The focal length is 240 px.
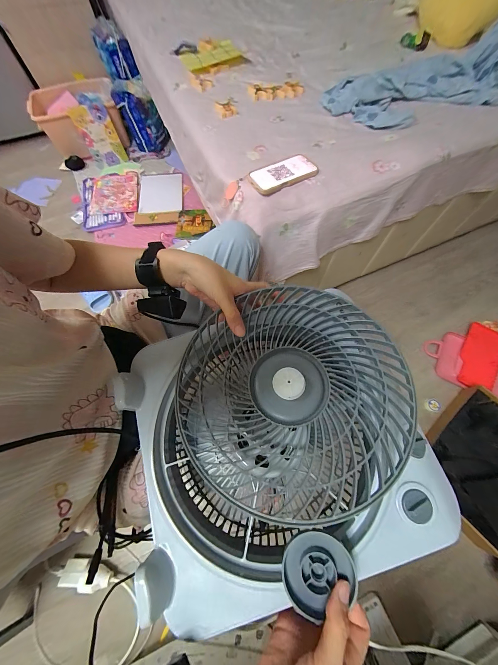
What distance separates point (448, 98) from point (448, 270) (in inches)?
22.84

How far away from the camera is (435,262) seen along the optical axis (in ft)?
3.356

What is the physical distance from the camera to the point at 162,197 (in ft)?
4.472

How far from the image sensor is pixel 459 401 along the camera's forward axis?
81.0cm

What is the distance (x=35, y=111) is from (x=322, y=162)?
1.646 meters

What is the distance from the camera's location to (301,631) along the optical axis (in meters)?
0.235

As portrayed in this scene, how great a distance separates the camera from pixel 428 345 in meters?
0.902

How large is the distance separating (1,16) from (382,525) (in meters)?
2.326

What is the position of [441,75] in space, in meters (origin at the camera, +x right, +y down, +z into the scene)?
(0.570, -0.763, 0.705)

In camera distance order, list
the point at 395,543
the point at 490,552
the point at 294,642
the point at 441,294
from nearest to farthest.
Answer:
1. the point at 294,642
2. the point at 395,543
3. the point at 490,552
4. the point at 441,294

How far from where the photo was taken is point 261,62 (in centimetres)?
77.2

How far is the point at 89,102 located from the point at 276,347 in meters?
1.669

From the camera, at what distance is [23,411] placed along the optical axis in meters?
0.239

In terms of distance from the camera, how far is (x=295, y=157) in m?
0.575

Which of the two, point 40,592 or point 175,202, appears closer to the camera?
point 40,592

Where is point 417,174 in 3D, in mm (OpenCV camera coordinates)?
(404, -381, 575)

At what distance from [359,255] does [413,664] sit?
1045mm

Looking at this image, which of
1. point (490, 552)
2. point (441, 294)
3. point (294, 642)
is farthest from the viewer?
point (441, 294)

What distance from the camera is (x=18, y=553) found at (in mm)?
226

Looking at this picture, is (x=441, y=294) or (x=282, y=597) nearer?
(x=282, y=597)

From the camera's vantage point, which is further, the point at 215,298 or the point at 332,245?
the point at 332,245

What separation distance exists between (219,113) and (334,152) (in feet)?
1.129

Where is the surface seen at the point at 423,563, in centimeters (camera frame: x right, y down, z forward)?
(44.9, 59.2, 63.6)
